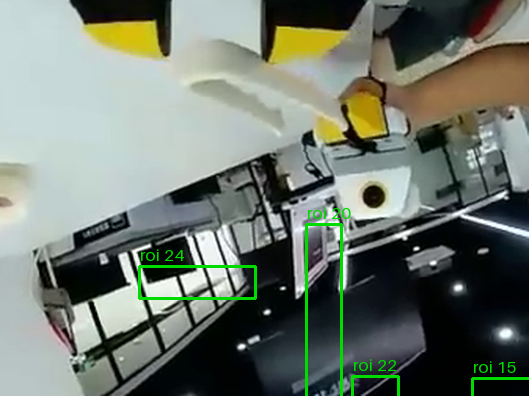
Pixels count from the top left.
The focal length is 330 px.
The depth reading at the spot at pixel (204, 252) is 5.08 meters.
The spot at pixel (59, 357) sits 2.14 meters from the camera.
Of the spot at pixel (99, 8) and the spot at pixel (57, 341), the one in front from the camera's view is the spot at pixel (99, 8).
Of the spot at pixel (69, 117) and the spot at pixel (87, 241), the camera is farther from the spot at pixel (87, 241).
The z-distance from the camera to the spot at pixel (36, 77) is 0.19 meters.
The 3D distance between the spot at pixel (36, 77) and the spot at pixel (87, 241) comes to 2.34 meters.
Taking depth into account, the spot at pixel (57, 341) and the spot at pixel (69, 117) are 2.79 meters apart.
